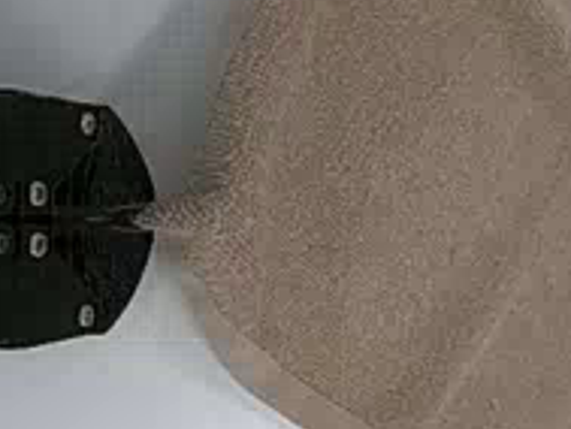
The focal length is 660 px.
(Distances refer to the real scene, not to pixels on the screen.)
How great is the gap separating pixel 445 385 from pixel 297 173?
0.398ft

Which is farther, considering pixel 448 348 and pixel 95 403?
pixel 448 348

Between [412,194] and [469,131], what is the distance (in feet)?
0.126

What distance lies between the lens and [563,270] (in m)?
0.307

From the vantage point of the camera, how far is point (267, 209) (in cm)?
24.5

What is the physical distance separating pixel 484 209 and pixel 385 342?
74 millimetres

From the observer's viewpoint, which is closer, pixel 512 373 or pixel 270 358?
pixel 270 358

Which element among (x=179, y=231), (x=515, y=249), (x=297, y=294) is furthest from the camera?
(x=515, y=249)

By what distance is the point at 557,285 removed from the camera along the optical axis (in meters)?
0.308

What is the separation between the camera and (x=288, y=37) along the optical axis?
238 millimetres

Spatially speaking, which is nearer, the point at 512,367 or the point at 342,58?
the point at 342,58

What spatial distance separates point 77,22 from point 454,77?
0.144 meters

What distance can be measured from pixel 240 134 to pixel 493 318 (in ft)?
0.482

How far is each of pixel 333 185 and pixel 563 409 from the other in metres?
0.183

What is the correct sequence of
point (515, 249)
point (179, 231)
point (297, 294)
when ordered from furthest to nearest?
point (515, 249), point (297, 294), point (179, 231)

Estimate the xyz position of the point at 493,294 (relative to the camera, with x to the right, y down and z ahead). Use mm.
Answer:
(96, 37, 291)

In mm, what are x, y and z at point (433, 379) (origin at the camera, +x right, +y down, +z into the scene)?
(66, 73, 285)

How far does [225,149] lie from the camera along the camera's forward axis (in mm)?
235

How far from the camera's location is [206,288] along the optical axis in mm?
239

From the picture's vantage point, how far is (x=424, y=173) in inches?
10.57

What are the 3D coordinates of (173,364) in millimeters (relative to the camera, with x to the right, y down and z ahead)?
(-38, 53, 239)

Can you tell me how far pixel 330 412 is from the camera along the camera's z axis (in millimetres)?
267

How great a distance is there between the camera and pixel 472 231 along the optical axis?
0.282 metres
